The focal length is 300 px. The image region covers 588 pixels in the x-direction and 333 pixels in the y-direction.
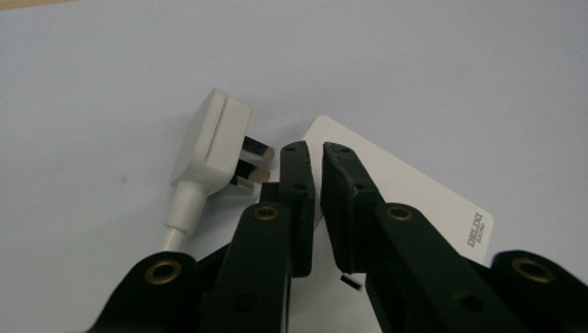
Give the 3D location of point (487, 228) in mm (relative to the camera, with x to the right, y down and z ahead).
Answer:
(77, 24, 119)

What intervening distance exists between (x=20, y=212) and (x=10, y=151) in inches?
1.12

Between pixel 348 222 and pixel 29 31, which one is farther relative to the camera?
pixel 29 31

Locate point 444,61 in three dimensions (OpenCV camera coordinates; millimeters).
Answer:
(94, -66, 187)

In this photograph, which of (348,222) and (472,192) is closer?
(348,222)

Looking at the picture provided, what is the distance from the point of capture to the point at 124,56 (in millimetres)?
154

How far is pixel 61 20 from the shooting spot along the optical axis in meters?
0.157

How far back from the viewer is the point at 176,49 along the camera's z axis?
16.0 centimetres

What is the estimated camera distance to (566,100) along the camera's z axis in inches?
7.56

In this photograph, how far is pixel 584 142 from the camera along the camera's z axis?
0.180m

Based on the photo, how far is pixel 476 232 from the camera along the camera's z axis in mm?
117

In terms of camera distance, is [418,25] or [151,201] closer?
[151,201]

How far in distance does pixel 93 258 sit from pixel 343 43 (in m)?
0.166

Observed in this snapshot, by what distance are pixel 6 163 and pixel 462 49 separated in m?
0.251

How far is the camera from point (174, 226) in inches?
4.20

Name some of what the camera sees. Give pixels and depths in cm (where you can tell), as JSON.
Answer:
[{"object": "white power strip", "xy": [418, 201]}, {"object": "three-pin plug", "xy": [211, 139], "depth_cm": 10.7}]

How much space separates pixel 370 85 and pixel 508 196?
0.092 meters

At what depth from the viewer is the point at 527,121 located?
179mm
